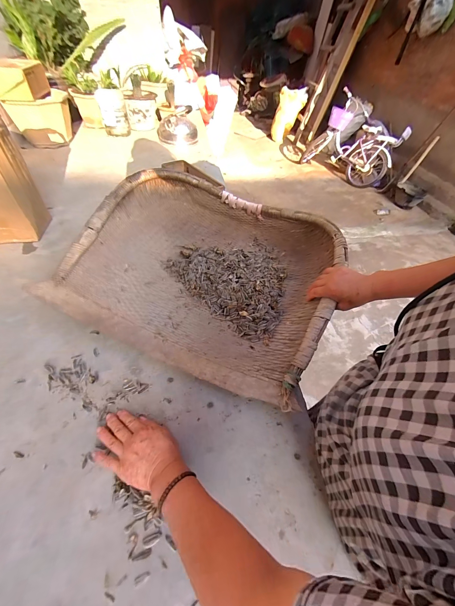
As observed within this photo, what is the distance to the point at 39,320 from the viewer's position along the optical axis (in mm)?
573

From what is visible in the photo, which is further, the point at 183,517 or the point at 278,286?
the point at 278,286

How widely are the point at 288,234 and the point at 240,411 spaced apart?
1.844ft

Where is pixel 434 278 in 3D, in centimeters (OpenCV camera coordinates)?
(35.5, -4.3, 42.0)

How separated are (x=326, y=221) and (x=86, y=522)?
78.1 centimetres

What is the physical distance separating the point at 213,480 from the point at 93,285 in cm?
47.3

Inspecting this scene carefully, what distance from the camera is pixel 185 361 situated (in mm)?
511

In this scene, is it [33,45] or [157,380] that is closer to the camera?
[157,380]

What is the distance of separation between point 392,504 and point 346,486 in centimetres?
15.8

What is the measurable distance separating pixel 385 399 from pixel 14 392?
1.973 feet

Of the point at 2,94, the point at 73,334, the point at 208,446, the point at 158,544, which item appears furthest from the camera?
the point at 2,94

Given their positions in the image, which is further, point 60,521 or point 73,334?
point 73,334

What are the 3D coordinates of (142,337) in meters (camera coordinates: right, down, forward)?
(-0.187, 0.075, 0.538)

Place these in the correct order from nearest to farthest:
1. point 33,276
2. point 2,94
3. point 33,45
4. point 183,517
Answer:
point 183,517
point 33,276
point 2,94
point 33,45

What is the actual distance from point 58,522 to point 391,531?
43.0 centimetres

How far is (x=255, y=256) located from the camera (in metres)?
0.78

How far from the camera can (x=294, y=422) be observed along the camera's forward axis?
1.532ft

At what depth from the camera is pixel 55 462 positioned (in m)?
0.40

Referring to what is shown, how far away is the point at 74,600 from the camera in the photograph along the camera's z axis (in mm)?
306

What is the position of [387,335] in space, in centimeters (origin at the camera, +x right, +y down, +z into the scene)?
(98.4, 20.1, 150.4)

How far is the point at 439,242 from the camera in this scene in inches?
81.41

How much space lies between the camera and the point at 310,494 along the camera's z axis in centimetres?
39.8

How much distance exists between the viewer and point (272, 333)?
0.57 metres
